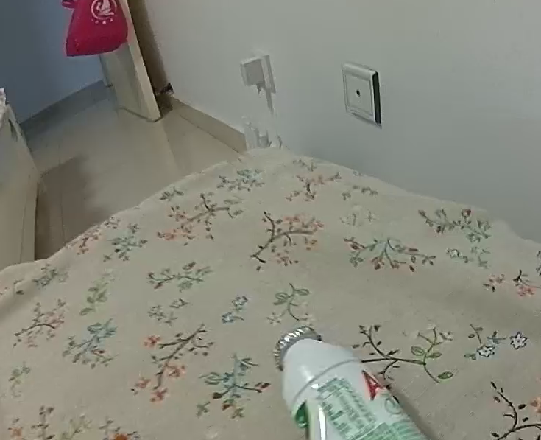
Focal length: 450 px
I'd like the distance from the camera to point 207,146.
1.573 meters

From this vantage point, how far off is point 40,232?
1.429 meters

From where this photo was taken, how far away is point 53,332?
0.322 meters

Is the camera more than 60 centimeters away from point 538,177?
no

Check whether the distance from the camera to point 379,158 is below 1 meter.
yes

